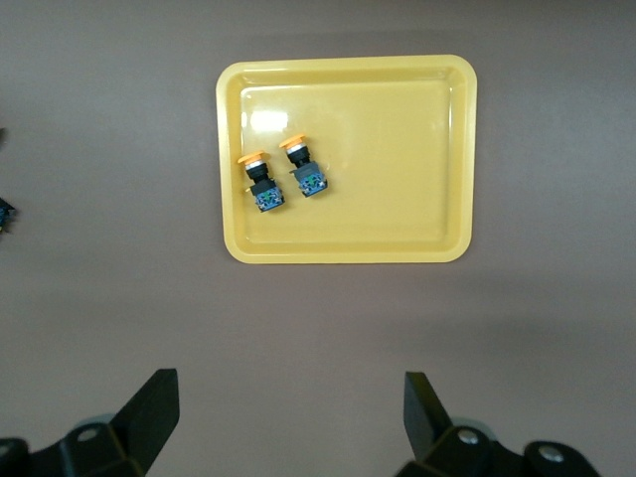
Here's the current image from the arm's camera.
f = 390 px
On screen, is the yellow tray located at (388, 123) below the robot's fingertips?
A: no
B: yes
A
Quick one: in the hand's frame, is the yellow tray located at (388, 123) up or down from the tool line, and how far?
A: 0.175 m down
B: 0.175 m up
B
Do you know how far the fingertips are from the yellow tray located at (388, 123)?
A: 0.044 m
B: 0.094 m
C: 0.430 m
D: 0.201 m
C
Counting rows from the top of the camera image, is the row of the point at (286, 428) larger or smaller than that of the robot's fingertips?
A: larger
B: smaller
A
